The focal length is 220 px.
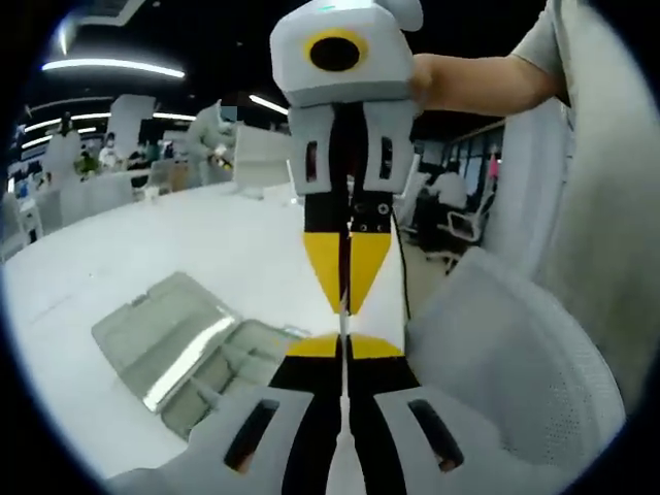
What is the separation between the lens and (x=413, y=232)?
9.325 feet

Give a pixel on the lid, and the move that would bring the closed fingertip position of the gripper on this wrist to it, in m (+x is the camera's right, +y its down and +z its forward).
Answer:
[162, 332], offset (-0.188, 0.049, 0.038)

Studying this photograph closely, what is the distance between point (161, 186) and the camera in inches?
80.39

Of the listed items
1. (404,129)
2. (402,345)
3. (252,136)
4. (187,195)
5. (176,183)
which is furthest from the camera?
(176,183)

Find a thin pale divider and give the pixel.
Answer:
[344, 322]

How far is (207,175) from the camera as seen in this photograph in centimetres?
126.8

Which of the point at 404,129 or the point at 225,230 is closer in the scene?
the point at 404,129

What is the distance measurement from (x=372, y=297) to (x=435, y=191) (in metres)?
2.47

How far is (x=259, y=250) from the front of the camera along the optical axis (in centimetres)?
50.7

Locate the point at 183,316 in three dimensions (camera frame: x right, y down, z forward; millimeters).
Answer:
(-182, 88, 197)

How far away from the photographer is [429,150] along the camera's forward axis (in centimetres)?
493.7

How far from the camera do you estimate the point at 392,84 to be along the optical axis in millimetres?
93

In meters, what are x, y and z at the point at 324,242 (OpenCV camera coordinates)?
(-0.008, 0.001, 0.116)

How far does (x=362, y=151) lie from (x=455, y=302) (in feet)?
0.78

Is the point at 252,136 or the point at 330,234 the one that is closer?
the point at 330,234

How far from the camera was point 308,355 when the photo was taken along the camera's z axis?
8.3 centimetres

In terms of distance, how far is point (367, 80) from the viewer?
0.304 ft

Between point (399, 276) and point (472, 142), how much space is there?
4802 millimetres

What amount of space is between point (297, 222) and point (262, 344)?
0.56 meters
